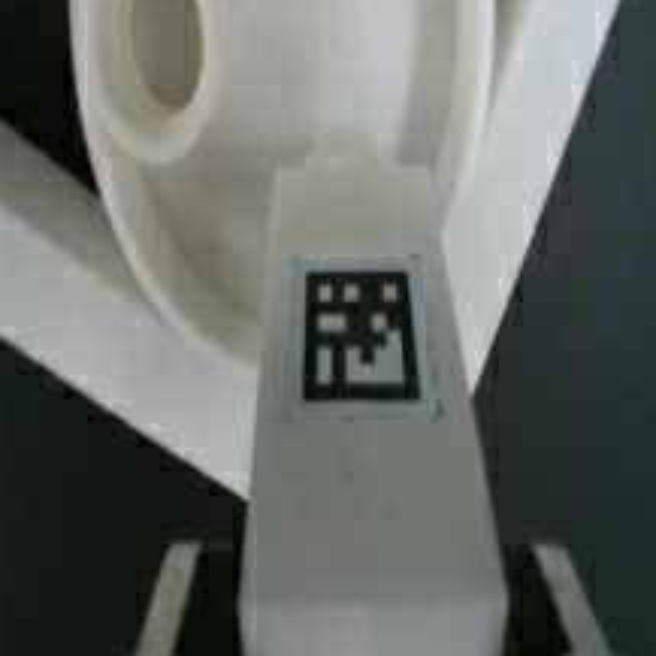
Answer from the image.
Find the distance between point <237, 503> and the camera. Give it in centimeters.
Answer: Point <237, 503> sits about 17.5 cm away.
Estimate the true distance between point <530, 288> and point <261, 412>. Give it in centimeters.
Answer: Estimated: 11.9 cm.
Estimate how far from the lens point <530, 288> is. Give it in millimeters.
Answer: Somewhere near 162 mm.
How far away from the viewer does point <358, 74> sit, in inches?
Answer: The camera is 5.4 in from point <358, 74>.
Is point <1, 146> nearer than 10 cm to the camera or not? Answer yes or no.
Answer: No
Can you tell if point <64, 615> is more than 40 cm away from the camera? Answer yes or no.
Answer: No
